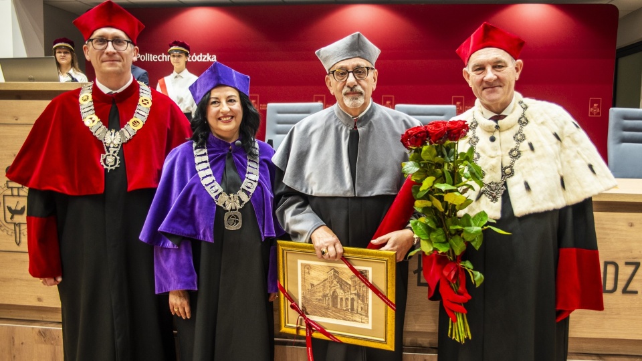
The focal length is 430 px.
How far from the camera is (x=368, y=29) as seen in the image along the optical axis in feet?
21.6

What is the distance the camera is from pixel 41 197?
1.72m

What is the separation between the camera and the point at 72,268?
176cm

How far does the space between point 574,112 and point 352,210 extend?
623 centimetres

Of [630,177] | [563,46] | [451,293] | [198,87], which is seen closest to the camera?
[451,293]

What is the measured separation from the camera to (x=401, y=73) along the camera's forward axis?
21.7 ft

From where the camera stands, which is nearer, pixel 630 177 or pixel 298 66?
pixel 630 177

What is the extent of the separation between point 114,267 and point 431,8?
6119 millimetres

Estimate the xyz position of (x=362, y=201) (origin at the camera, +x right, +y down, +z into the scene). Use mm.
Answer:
(147, 75, 1535)

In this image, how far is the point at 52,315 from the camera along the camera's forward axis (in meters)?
2.24

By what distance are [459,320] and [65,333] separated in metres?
1.58

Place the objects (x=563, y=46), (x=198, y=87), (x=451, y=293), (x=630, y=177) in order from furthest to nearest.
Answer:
(x=563, y=46)
(x=630, y=177)
(x=198, y=87)
(x=451, y=293)

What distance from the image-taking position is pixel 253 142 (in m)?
1.70

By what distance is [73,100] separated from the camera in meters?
1.78

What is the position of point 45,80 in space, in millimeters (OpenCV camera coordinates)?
(-1597, -579, 2484)

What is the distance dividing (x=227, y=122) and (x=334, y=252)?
24.6 inches

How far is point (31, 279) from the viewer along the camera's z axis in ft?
7.17

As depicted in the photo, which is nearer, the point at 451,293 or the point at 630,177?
the point at 451,293

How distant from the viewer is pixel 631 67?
24.1 feet

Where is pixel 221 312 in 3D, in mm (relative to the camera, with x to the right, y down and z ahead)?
(-368, 486, 1580)

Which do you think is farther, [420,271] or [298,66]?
[298,66]

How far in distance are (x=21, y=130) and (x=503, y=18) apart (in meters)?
6.37

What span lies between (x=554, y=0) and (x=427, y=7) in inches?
76.0
